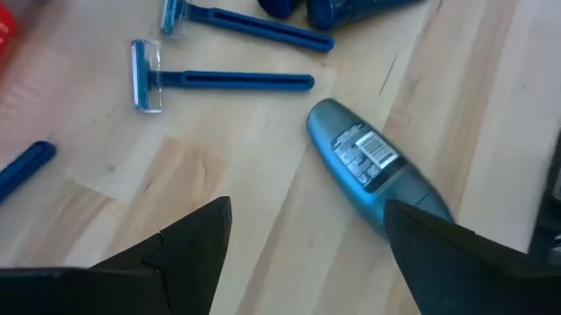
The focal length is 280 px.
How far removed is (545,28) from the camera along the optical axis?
238 millimetres

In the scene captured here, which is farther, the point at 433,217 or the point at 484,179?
the point at 484,179

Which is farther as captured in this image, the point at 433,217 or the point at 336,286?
the point at 336,286

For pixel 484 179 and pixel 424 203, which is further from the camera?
pixel 484 179

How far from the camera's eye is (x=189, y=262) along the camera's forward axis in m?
0.071

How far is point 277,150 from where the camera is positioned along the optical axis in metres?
0.191

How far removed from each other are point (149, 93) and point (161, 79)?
0.012 meters

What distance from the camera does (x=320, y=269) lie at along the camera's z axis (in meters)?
0.188

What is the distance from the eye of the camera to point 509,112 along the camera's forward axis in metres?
0.224

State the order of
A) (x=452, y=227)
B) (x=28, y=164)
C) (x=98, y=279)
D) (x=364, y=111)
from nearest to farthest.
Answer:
(x=98, y=279) < (x=452, y=227) < (x=28, y=164) < (x=364, y=111)

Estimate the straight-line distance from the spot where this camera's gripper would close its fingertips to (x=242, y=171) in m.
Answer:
0.085

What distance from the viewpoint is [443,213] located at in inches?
6.39

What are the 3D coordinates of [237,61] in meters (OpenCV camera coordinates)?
(-0.031, -0.067, 0.192)

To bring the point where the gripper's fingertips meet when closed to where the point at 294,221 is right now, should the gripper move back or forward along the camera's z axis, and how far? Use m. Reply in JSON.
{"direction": "forward", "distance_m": 0.079}

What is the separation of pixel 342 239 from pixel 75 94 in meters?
0.194

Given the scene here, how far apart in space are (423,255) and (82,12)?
9.05 inches

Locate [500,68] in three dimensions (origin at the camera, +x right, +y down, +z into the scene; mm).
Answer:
(177, -74, 227)

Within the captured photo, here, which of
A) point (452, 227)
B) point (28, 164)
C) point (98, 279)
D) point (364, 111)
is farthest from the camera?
point (364, 111)

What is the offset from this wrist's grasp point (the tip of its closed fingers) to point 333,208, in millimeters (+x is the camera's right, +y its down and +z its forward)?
(24, 14, 84)

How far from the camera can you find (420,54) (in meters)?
0.216

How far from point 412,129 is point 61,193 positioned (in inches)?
9.26

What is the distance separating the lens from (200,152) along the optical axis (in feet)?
0.600

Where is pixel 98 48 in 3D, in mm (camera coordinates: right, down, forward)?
(-117, -71, 179)

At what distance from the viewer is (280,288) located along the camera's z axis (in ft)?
0.600

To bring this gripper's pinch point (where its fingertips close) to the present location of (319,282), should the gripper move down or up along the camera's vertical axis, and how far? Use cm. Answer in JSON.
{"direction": "down", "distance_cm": 6.2}

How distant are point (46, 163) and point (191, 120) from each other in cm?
8.8

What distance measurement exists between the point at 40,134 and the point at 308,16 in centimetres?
18.7
